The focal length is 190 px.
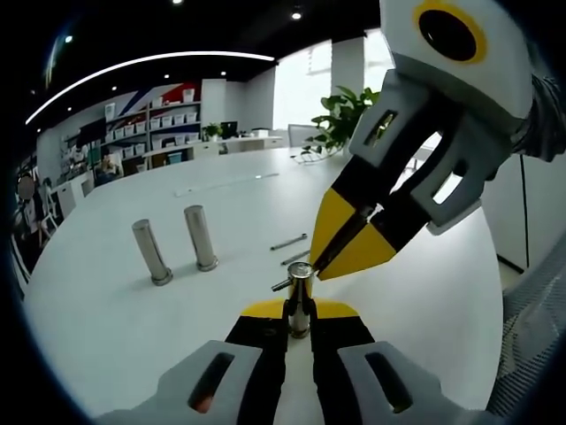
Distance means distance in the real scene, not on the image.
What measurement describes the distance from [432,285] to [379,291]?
67 mm

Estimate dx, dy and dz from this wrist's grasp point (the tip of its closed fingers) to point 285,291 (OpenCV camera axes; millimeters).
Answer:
(-12, 8, 41)

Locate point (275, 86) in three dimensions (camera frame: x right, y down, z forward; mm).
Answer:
(-443, -3004, 3541)

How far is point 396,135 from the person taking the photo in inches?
3.07

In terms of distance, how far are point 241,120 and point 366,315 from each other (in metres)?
5.64

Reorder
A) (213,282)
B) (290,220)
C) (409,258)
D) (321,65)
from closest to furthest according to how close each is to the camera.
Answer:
(213,282)
(409,258)
(290,220)
(321,65)

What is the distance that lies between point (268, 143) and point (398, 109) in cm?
309.1

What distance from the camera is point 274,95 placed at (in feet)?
11.96

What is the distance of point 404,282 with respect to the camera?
161 millimetres

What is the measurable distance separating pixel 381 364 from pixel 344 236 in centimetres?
6.9

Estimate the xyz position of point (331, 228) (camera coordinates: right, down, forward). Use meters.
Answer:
(0.019, 0.006, 0.098)

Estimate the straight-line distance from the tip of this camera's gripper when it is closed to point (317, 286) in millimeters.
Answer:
51

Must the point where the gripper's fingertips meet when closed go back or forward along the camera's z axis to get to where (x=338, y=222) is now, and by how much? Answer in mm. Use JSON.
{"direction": "back", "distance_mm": 20}

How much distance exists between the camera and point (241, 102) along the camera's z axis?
4.55 meters

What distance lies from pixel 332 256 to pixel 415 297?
0.385 ft

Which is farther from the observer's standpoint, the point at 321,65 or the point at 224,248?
the point at 321,65

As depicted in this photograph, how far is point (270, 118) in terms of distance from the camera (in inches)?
156.75

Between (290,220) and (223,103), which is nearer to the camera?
(290,220)

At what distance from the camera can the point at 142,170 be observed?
3346 millimetres

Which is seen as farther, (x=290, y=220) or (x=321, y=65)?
(x=321, y=65)

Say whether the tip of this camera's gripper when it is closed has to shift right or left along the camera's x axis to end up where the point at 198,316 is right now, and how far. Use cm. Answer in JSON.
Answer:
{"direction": "left", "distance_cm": 8.2}

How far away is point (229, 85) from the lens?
4136 mm

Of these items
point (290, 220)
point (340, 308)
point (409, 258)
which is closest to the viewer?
point (340, 308)

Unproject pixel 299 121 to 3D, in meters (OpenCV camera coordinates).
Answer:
(0.090, -1.851, 3.317)

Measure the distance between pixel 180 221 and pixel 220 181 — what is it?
0.771 feet

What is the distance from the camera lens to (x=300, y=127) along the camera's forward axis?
5.050 feet

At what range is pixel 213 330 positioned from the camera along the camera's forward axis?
0.371ft
